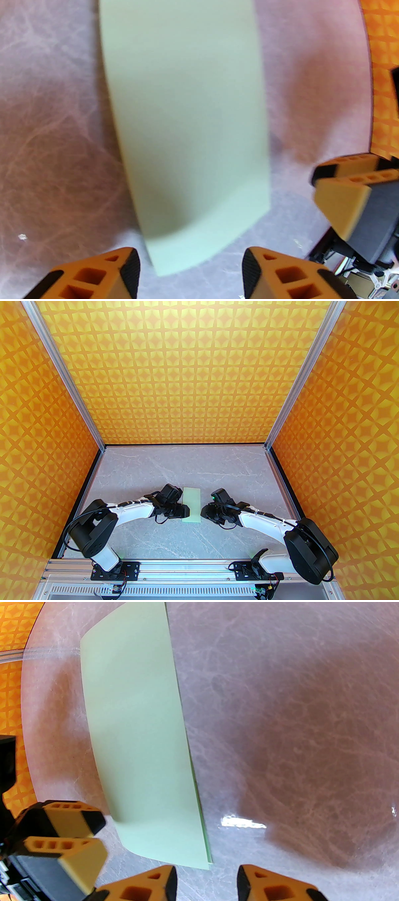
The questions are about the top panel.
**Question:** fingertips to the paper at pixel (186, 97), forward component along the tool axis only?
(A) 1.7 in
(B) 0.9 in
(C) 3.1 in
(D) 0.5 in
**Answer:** A

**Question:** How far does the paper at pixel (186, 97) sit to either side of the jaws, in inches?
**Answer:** right: 0.3 in

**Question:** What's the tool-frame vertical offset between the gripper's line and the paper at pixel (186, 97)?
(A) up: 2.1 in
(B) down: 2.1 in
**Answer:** A

